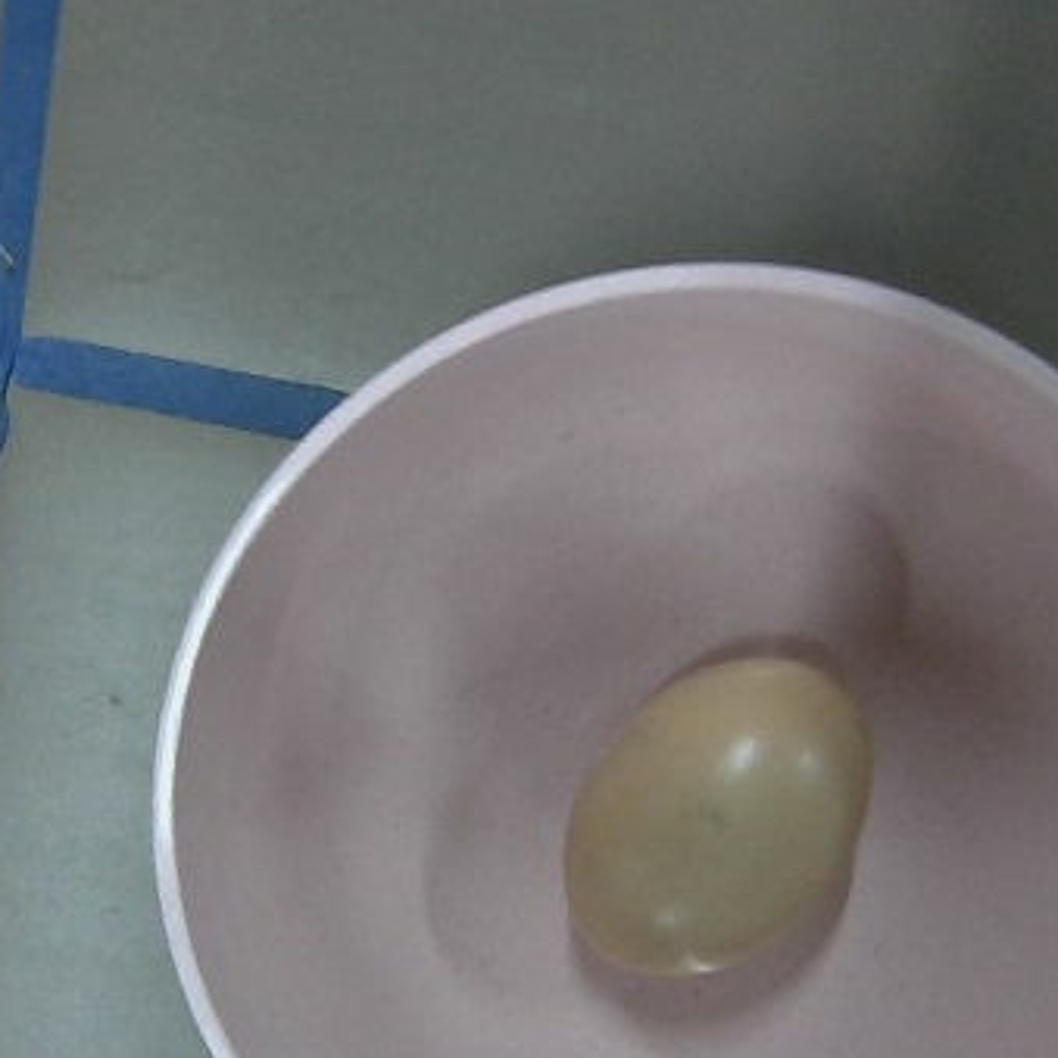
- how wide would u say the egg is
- 0.046m
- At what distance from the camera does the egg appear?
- 0.221m
